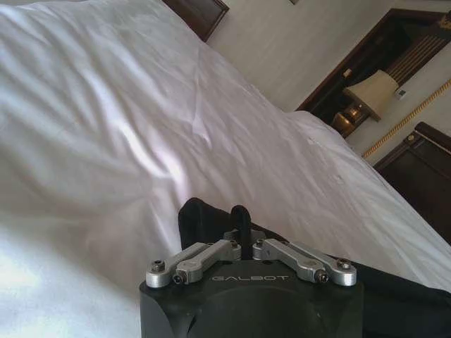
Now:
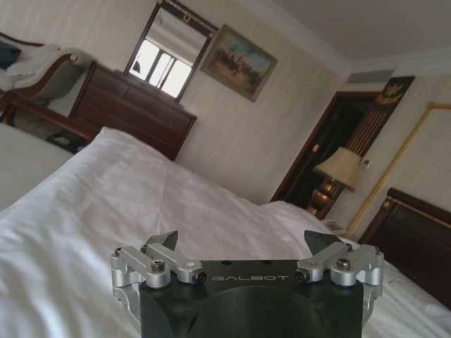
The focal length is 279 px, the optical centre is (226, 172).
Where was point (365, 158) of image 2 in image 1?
[402, 88]
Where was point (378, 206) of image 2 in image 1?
[400, 139]
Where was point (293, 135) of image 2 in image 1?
[327, 53]
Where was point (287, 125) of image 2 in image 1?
[324, 40]
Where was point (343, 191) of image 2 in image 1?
[367, 119]
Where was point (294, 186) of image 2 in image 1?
[314, 110]
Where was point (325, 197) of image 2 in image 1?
[347, 122]
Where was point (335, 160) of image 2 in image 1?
[370, 83]
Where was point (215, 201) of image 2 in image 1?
[247, 85]
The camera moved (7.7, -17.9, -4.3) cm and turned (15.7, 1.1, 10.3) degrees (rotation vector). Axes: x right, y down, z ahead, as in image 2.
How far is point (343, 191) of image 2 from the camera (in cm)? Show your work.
Match in image 1: (367, 119)
Lens distortion: small
Corrected for the turn = (367, 119) rotated by (-15.7, -1.1, -10.3) degrees = (352, 173)
Parallax in y = 173 - 191 = -18 px
Pixels from centre = 173 - 172 = 1 px
Depth = (focal length · move down - pixels from centre · move ahead) / parallax = (279 · (-17.9) - 1 · (-4.3)) / (-18) = (-4994.1 - (-4.3)) / (-18) = -4989.8 / (-18) = 277.2 cm
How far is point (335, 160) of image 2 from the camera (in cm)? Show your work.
Match in image 1: (370, 83)
Lens distortion: small
Corrected for the turn = (370, 83) rotated by (-15.7, -1.1, -10.3) degrees = (345, 140)
Parallax in y = 140 - 160 = -20 px
Pixels from centre = 140 - 172 = -32 px
Depth = (focal length · move down - pixels from centre · move ahead) / parallax = (279 · (-17.9) - (-32) · (-4.3)) / (-20) = (-4994.1 - 137.6) / (-20) = -5131.7 / (-20) = 256.6 cm
